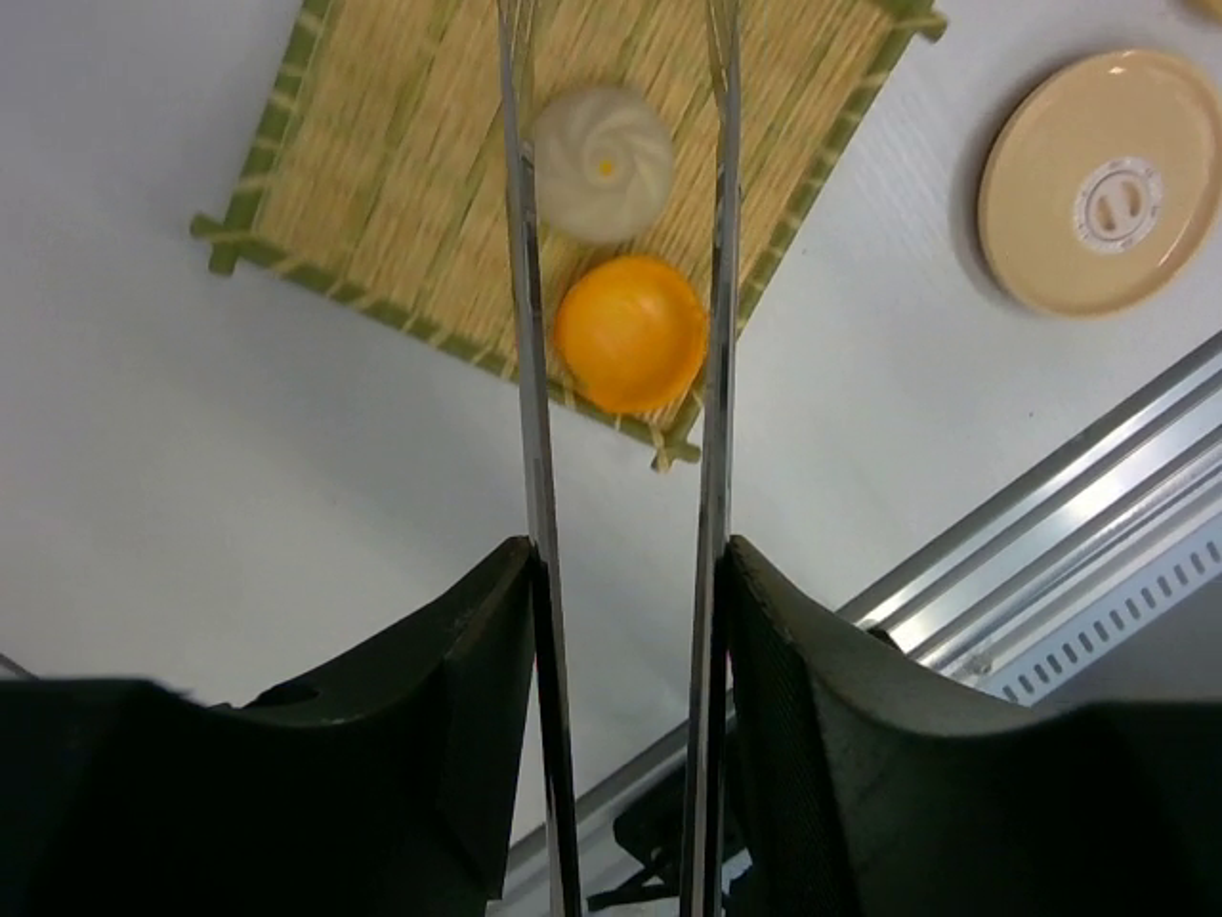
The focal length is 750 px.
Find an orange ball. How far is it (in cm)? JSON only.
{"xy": [631, 337], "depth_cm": 30.8}
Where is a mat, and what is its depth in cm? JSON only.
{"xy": [382, 172], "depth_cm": 29.8}
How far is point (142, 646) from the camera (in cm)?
36.4
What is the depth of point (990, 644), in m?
0.433
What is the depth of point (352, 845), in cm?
6.0
